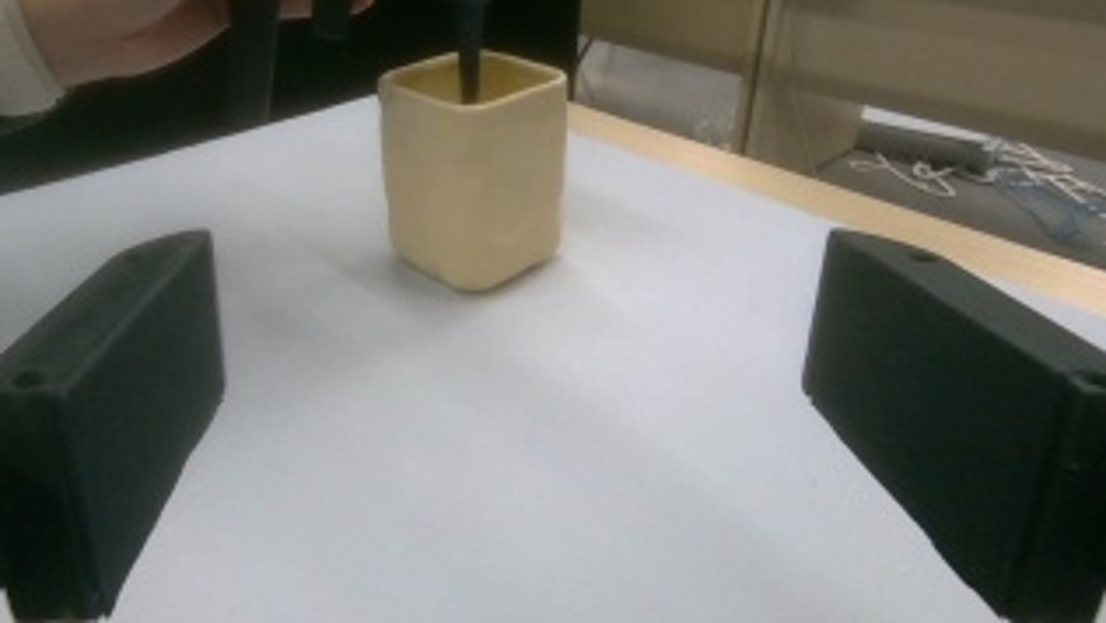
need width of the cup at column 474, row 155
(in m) 0.094 m
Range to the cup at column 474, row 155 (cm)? 37.1 cm
